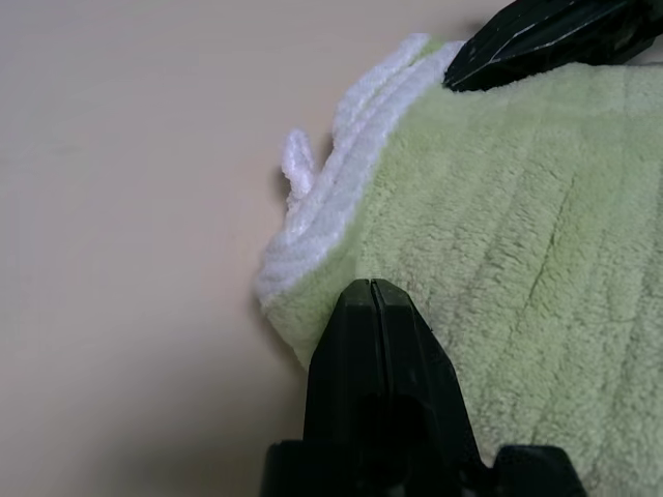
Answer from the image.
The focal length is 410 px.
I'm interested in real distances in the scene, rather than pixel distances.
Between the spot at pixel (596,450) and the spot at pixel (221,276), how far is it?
roughly 5.3 inches
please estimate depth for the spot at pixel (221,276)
That's 5.7 inches.
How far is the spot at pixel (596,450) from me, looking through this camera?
The depth is 4.9 inches.
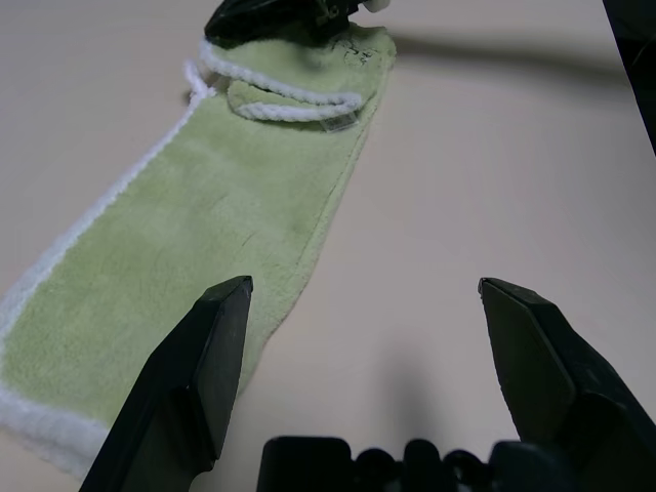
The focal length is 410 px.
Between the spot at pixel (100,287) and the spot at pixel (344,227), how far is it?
roughly 5.1 inches
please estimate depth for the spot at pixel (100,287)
That's 7.7 inches.
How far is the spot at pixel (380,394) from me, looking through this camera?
The depth is 6.7 inches.
